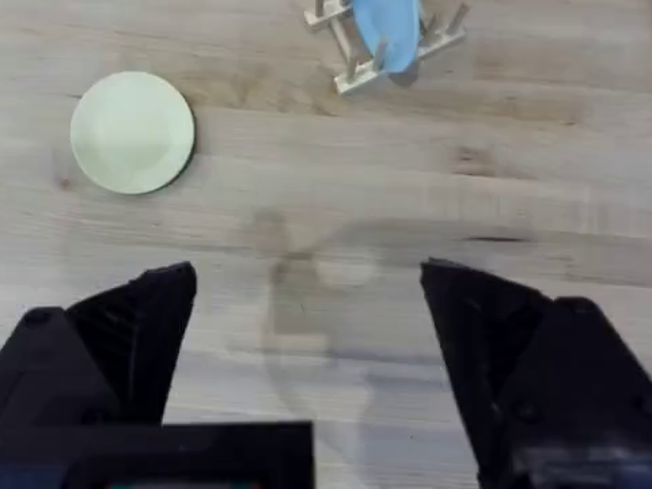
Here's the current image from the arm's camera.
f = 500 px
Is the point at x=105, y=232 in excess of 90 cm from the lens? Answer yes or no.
no
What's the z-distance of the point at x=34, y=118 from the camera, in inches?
17.9 in
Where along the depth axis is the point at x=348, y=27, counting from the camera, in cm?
46.5 cm
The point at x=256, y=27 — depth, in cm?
46.6 cm
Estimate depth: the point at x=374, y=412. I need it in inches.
18.2 in
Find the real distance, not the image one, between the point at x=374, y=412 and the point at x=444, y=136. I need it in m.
0.265 m
